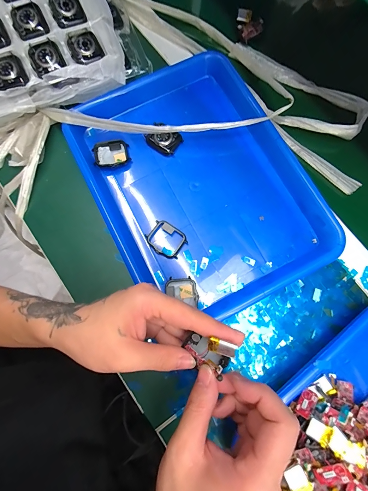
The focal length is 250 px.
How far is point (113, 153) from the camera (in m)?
0.333
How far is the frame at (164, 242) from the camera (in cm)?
31.8
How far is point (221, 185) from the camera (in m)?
0.307
